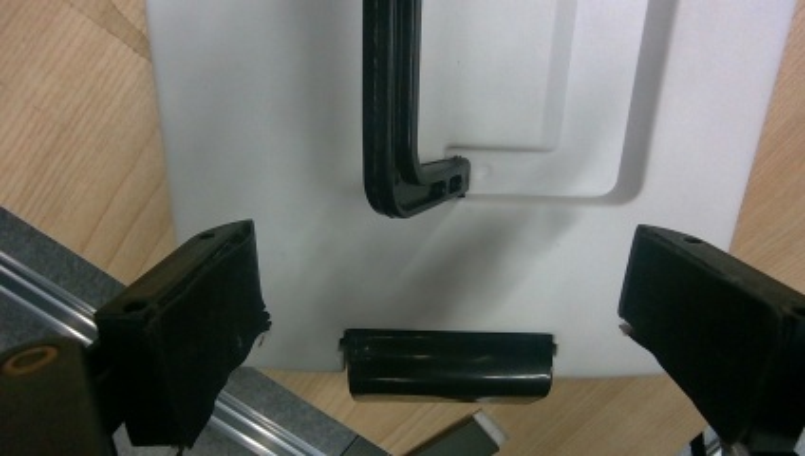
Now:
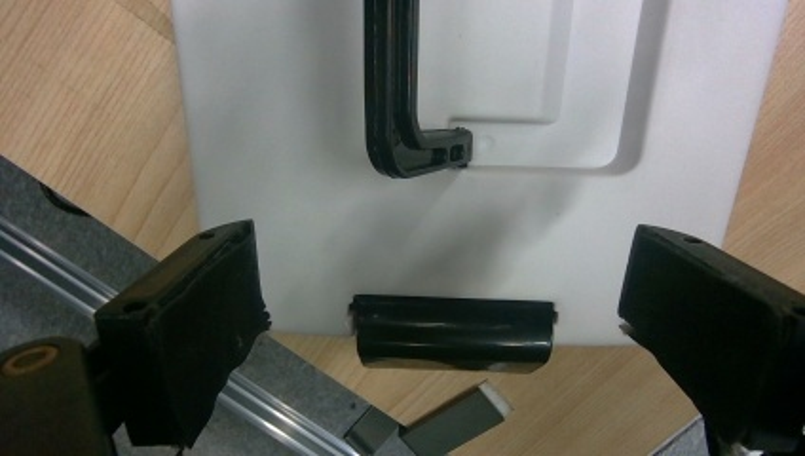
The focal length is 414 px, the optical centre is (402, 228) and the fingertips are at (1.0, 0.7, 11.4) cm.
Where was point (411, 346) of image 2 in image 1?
[405, 382]
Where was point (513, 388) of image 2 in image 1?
[508, 417]
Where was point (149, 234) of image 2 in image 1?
[122, 263]
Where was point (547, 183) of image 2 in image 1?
[546, 212]
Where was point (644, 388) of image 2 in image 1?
[640, 414]
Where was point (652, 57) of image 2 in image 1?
[653, 86]
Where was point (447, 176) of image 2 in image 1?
[444, 208]
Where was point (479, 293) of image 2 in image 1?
[475, 326]
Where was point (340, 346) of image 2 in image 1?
[328, 380]
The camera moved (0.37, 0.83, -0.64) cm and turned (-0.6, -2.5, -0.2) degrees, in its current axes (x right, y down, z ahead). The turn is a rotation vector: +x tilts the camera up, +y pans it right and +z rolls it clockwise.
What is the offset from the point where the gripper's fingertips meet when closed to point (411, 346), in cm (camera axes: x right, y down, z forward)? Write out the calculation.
In image 1: (405, 382)
Lens distortion: small
Without the rotation = (405, 382) rotated by (0.6, 2.5, 0.2) degrees = (423, 377)
Parallax in y = 377 - 346 = 31 px
Pixels from centre = 377 - 228 = 149 px
Depth = (focal length * move down - pixels from centre * move ahead) / parallax = (414 * 0.83 - 149 * (-0.64)) / 31 = (343.62 - (-95.36)) / 31 = 438.98 / 31 = 14.2 cm
Right of the camera = (x - centre x) * depth / focal length = (411 - 402) * 14.2 / 414 = 0.3 cm
Down from the camera = (y - centre y) * depth / focal length = (346 - 228) * 14.2 / 414 = 4.0 cm
Offset = (right, down, depth) - fingertips = (0.3, 4.0, 14.2) - (1.0, 0.7, 11.4) = (-0.7, 3.3, 2.8) cm
If I closed now, would that point be between the fingertips? no
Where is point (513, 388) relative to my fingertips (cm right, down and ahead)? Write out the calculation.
In image 1: (508, 417)
Lens distortion: small
Without the rotation = (508, 417) rotated by (0.6, 2.5, 0.2) degrees = (526, 414)
Parallax in y = 414 - 388 = 26 px
Pixels from centre = 414 - 228 = 186 px
Depth = (focal length * move down - pixels from centre * move ahead) / parallax = (414 * 0.83 - 186 * (-0.64)) / 26 = (343.62 - (-119.04)) / 26 = 462.66 / 26 = 17.8 cm
Right of the camera = (x - centre x) * depth / focal length = (513 - 402) * 17.8 / 414 = 4.8 cm
Down from the camera = (y - centre y) * depth / focal length = (388 - 228) * 17.8 / 414 = 6.9 cm
Offset = (right, down, depth) - fingertips = (4.8, 6.9, 17.8) - (1.0, 0.7, 11.4) = (3.8, 6.2, 6.4) cm
If I closed now, would that point be between the fingertips? no
